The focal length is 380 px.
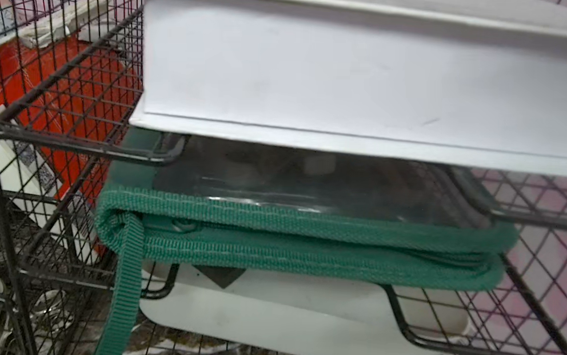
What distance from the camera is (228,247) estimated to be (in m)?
0.163

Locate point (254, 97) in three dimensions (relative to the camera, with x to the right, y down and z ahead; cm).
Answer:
(-1.0, -2.5, 12.7)

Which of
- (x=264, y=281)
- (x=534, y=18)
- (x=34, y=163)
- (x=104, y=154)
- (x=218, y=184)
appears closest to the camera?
(x=104, y=154)

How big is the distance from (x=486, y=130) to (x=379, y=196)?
52 mm

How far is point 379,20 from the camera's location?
0.120 meters

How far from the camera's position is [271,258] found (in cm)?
16.4

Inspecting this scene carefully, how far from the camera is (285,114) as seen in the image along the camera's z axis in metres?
0.132

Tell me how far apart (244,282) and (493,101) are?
4.90 inches

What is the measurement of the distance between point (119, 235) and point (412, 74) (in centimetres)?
12.1

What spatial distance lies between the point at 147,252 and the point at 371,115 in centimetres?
9.9

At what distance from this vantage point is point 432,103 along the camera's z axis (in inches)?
5.38

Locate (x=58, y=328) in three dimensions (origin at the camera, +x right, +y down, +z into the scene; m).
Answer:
(-0.133, 0.084, 0.208)

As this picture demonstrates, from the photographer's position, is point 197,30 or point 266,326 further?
point 266,326

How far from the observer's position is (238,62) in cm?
12.1

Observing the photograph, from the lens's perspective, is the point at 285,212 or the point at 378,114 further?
the point at 285,212

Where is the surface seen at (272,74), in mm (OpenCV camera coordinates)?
(-4, -31, 124)

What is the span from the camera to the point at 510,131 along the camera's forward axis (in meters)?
0.146

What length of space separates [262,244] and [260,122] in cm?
5.4

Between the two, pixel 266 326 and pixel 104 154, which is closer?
pixel 104 154

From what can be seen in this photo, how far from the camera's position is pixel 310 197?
0.561 ft

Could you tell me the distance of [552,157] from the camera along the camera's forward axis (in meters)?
0.153

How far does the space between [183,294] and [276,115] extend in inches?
4.28

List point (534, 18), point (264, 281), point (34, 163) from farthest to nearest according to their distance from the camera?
point (34, 163), point (264, 281), point (534, 18)
